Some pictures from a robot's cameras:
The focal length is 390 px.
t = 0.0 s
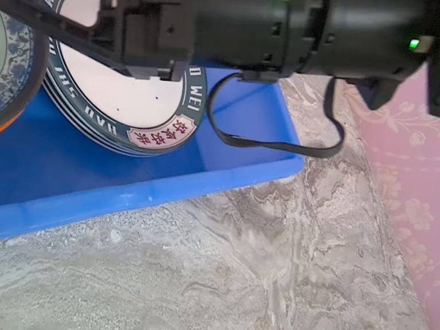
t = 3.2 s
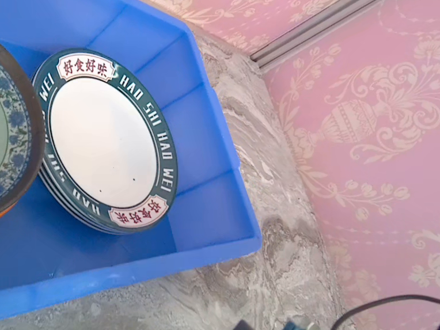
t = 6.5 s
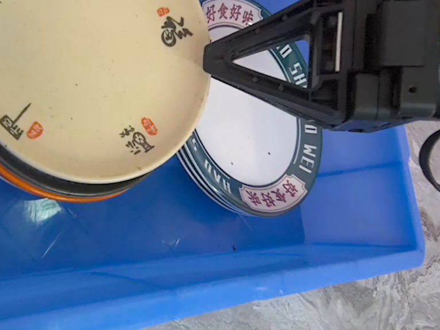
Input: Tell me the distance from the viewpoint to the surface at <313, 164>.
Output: 38.1 cm
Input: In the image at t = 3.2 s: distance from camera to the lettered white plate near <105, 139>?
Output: 37.6 cm
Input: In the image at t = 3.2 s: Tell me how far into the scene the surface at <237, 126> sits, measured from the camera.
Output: 69.4 cm
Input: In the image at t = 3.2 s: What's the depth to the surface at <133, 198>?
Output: 37.0 cm
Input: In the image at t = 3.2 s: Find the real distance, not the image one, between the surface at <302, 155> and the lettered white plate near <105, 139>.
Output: 59.9 cm
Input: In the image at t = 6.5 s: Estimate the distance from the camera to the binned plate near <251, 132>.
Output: 35.1 cm
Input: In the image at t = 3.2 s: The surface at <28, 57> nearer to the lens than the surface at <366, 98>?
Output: Yep
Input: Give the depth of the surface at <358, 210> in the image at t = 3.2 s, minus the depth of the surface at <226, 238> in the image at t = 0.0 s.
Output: 44.3 cm
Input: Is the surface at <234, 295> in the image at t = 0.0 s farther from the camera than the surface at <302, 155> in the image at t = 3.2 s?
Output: Nope
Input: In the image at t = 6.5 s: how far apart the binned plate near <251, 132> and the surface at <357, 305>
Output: 23.0 cm
